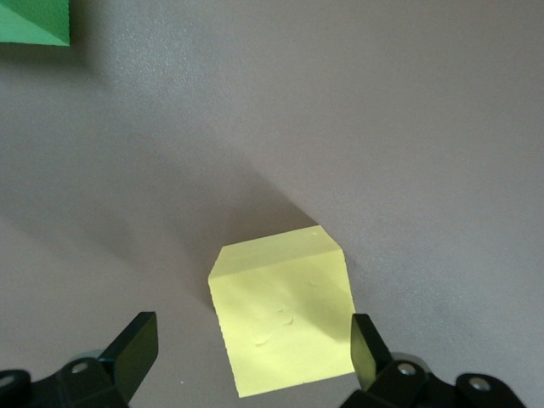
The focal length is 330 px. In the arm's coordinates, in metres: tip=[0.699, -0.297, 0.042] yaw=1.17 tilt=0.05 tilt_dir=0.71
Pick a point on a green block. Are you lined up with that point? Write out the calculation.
Green block: pixel (34, 22)
Spot straight below the gripper: (254, 332)
Offset right in the image ≈ -0.104 m
Offset up in the image ≈ 0.155 m
Image right, in the arm's axes = (cos(yaw), sin(yaw)) = (cos(1.17), sin(1.17)) = (0.390, 0.921)
Image up, in the arm's axes = (-sin(yaw), cos(yaw)) = (-0.921, 0.390)
Move = offset right × image right + offset up × image up = -0.104 × (0.390, 0.921) + 0.155 × (-0.921, 0.390) = (-0.183, -0.035) m
New position = tip + move = (0.699, -0.297) + (-0.183, -0.035) = (0.516, -0.332) m
Length of the move = √((-0.183)² + (-0.035)²) = 0.186 m
Lined up (within 0.02 m)? 0.186 ≥ 0.02, so no
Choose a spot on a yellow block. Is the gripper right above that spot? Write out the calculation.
Yellow block: pixel (285, 319)
Spot straight below the gripper: (254, 332)
Offset right in the image ≈ 0.014 m
Offset up in the image ≈ 0.013 m
Image right, in the arm's axes = (cos(yaw), sin(yaw)) = (cos(1.17), sin(1.17)) = (0.390, 0.921)
Image up, in the arm's axes = (-sin(yaw), cos(yaw)) = (-0.921, 0.390)
Move = offset right × image right + offset up × image up = 0.014 × (0.390, 0.921) + 0.013 × (-0.921, 0.390) = (-0.007, 0.018) m
New position = tip + move = (0.699, -0.297) + (-0.007, 0.018) = (0.692, -0.279) m
Length of the move = √((-0.007)² + 0.018²) = 0.019 m
Lined up (within 0.02 m)? 0.019 < 0.02, so yes
